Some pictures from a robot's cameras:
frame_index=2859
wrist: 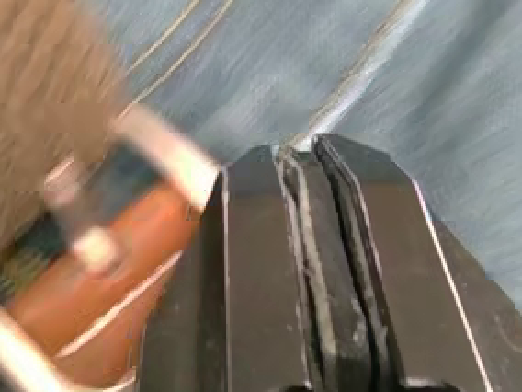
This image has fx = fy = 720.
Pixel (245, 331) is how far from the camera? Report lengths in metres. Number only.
0.062
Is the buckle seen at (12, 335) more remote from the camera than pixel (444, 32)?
No
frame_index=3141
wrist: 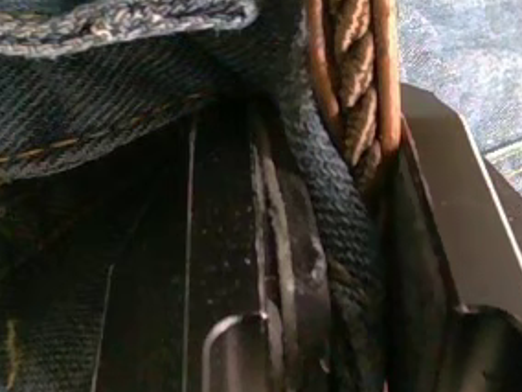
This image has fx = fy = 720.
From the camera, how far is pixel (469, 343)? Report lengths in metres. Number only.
0.060
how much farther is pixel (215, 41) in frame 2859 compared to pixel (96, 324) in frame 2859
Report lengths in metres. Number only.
0.033
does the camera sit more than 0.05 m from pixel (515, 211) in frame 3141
Yes
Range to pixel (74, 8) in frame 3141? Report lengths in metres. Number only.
0.068
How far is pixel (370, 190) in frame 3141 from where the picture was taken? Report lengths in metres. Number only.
0.071
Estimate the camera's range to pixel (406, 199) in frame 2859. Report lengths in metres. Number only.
0.075
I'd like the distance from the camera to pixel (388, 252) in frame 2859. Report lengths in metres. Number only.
0.069
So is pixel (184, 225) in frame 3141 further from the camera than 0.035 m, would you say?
Yes
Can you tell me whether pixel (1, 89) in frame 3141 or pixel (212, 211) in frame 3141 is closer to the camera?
pixel (212, 211) in frame 3141
